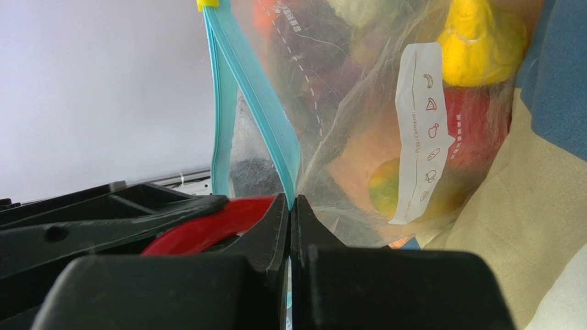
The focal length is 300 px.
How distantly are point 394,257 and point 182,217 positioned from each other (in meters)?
0.137

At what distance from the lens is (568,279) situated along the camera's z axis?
0.446 feet

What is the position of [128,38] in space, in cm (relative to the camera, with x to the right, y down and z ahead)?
(-33.6, -26.2, 61.0)

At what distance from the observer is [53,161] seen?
714mm

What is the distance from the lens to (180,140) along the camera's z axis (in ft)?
2.713

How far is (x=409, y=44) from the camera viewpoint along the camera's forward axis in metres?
0.190

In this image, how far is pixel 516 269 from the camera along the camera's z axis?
16.7 cm

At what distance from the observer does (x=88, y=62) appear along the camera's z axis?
1.994ft

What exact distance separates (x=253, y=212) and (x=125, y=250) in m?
0.065

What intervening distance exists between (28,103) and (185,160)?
0.375 m

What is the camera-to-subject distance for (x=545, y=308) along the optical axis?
14.8cm

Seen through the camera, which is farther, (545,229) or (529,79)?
(529,79)

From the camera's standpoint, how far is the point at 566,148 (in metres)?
0.138

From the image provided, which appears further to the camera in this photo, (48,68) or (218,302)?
(48,68)

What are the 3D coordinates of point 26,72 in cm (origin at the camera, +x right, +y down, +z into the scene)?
(-52.0, -18.1, 57.8)

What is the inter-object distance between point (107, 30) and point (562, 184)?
721 millimetres
